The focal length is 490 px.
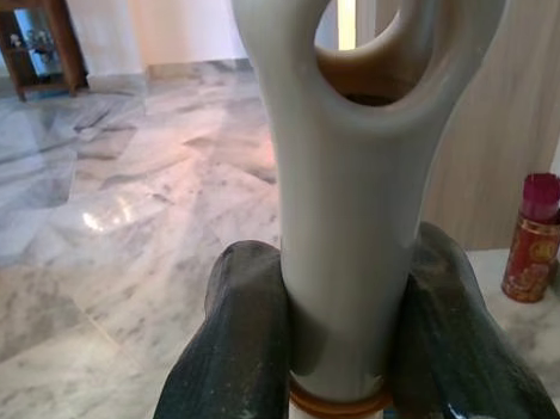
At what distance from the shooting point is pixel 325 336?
0.258 ft

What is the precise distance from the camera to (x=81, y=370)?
44.53 inches

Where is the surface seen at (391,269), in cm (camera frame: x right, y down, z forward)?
(1.7, 0.9, 7.2)

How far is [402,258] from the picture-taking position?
0.240ft

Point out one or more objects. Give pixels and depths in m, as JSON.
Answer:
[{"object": "cream broom handle", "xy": [356, 191], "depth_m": 0.064}]

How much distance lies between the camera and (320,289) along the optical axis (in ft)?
0.242

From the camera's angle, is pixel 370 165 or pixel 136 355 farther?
pixel 136 355

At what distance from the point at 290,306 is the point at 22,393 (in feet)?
4.031

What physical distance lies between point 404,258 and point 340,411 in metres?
0.032

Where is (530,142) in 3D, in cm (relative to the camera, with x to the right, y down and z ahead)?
(61.8, -16.5, 118.5)

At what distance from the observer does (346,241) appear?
68 mm

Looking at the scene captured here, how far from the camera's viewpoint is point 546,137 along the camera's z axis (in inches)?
46.29

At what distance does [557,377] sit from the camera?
97.7 cm

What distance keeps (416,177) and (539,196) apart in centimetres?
112.3

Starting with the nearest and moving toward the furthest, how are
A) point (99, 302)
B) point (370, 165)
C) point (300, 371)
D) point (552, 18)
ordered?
1. point (370, 165)
2. point (300, 371)
3. point (552, 18)
4. point (99, 302)

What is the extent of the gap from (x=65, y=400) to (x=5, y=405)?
132 millimetres

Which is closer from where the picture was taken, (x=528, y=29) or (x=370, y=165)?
(x=370, y=165)

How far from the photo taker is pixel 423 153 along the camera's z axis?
0.067 m
